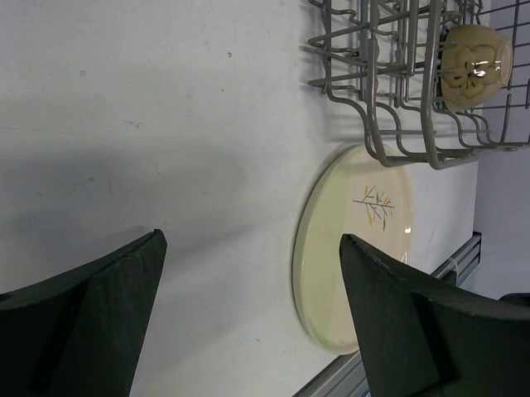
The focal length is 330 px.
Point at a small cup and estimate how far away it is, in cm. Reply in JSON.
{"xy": [477, 57], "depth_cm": 38.3}
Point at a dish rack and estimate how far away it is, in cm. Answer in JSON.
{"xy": [359, 57], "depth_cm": 28.4}
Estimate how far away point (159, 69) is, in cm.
16.8
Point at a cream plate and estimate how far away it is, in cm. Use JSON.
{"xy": [361, 198], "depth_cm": 32.5}
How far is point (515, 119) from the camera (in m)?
0.602
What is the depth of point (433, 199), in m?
0.475
